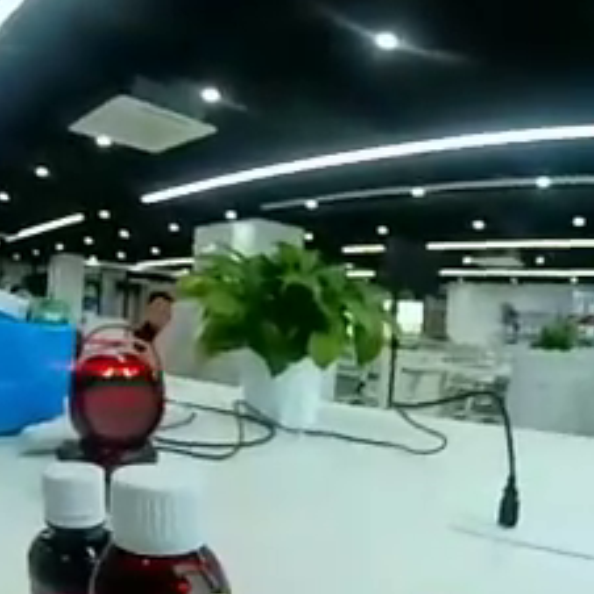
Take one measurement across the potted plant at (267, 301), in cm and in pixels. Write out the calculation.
Actual size ≈ 27.5 cm
Edges: (215, 252), (333, 365)
Apparent size = √((333 − 215)² + (365 − 252)²) = 163 px
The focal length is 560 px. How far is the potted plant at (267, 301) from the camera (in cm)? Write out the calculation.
Depth = focal length × actual size / apparent size = 560 × 27.5 / 163 = 94.5 cm
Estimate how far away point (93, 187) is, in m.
5.131
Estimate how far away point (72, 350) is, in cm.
68.8
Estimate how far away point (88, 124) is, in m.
3.961
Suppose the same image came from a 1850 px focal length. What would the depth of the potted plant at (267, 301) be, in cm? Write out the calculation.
Depth = focal length × actual size / apparent size = 1850 × 27.5 / 163 = 312.1 cm
